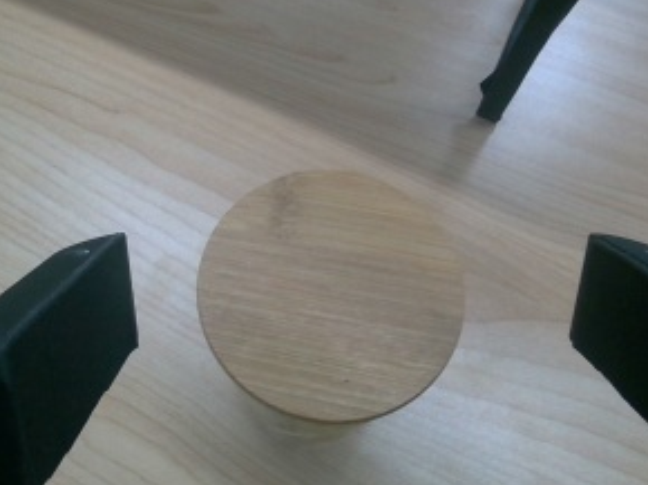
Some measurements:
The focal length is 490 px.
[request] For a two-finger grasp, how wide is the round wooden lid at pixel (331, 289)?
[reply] 6.5 centimetres.
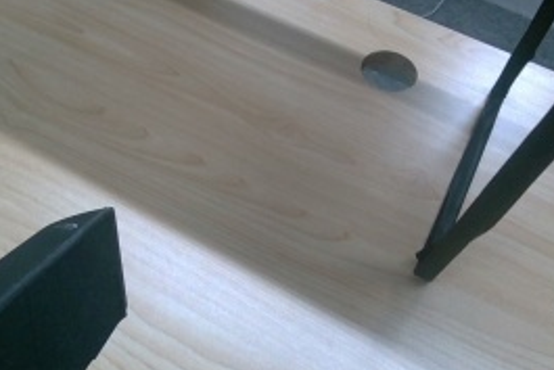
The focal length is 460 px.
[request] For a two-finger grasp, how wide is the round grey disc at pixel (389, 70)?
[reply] 4.7 centimetres.
